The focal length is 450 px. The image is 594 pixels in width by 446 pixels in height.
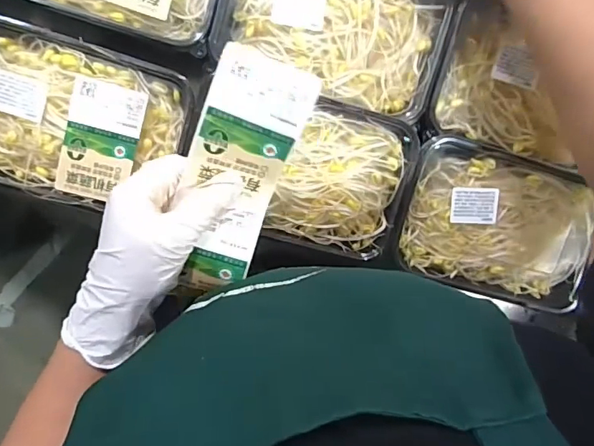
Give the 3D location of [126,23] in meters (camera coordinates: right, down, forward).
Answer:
(-0.134, -0.156, 0.353)

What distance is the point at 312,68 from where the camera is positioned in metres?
0.370

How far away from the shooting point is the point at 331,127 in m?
0.369

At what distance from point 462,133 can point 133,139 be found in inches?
10.86

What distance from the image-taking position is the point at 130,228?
26.5 centimetres

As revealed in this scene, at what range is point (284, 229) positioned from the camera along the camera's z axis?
38.5cm

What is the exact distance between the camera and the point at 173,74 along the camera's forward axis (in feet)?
1.169

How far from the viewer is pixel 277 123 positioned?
0.876 feet

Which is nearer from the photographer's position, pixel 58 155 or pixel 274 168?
pixel 274 168

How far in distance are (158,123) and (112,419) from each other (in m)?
0.225

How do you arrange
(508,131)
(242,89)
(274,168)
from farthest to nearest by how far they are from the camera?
(508,131) → (274,168) → (242,89)

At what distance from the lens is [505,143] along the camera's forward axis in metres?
0.393

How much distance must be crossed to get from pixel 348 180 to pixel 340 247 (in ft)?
0.190

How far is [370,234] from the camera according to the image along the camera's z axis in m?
0.380

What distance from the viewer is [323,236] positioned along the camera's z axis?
392 mm

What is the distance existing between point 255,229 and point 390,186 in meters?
0.139

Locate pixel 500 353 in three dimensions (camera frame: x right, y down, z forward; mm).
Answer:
(96, 61, 213)

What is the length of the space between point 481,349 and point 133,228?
199 mm

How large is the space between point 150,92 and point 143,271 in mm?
165

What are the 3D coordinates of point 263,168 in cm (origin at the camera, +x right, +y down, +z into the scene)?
(-2.2, -3.5, 28.9)

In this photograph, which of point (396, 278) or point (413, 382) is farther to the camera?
point (396, 278)

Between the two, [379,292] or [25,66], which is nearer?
[379,292]

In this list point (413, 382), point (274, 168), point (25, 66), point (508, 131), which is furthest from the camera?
point (508, 131)
